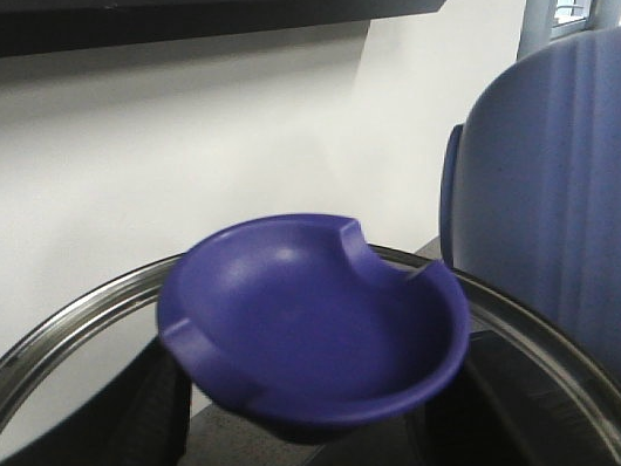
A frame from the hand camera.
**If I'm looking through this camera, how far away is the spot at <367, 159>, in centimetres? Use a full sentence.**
The spot at <367, 159> sits 55.7 centimeters from the camera.

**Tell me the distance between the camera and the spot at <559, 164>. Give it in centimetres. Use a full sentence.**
The spot at <559, 164> is at a depth of 20.3 centimeters.

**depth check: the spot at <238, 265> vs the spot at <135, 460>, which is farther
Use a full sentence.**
Checking the spot at <238, 265> against the spot at <135, 460>, the farther from the camera turns out to be the spot at <238, 265>.

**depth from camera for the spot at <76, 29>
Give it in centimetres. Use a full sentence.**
Seen from the camera, the spot at <76, 29> lies at a depth of 22.6 centimeters.

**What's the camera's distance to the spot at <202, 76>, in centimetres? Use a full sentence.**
The z-distance from the camera to the spot at <202, 76> is 36.6 centimeters.

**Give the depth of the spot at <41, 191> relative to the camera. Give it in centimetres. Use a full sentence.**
The picture puts the spot at <41, 191> at a depth of 30.6 centimeters.

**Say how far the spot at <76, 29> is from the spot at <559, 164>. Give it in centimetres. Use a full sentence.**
The direct distance between the spot at <76, 29> and the spot at <559, 164> works out to 18.9 centimeters.

